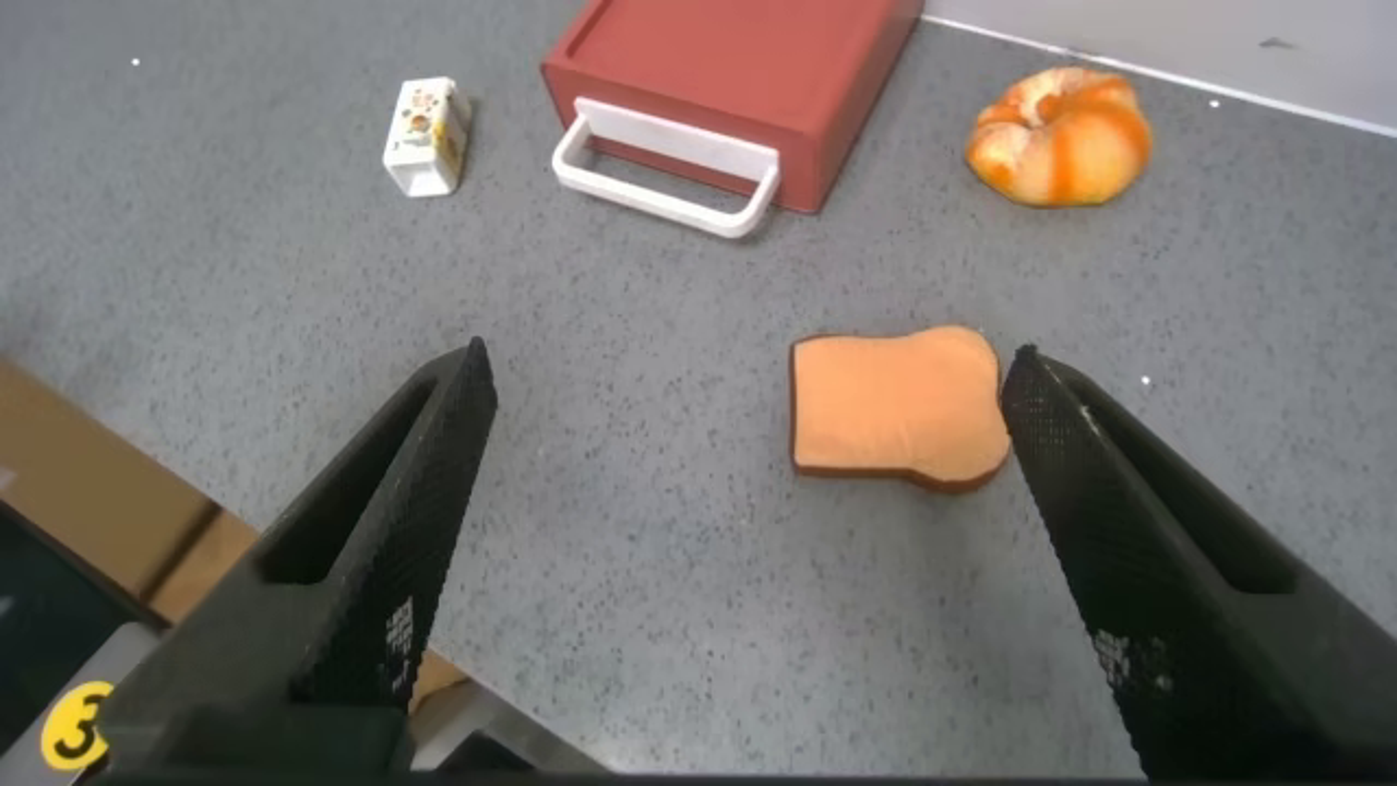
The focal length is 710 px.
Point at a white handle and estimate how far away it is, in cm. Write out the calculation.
Pixel: (647, 132)
Opposite edges: (653, 213), (678, 123)
Apparent size = sqrt((678 - 653)**2 + (213 - 123)**2) = 93 px
Real size ~ 6.2 cm
Distance = focal length * real size / apparent size = 710 * 6.2 / 93 = 47.3 cm
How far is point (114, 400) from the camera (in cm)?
50.2
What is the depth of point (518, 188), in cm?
52.8
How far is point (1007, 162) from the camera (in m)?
0.448
